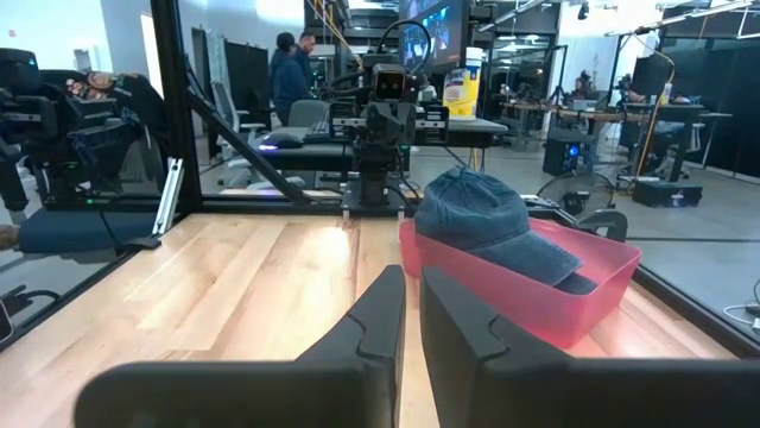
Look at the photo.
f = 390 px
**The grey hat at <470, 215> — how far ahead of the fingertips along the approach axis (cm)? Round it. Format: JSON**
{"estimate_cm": 35}

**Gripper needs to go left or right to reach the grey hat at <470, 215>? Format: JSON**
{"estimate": "right"}

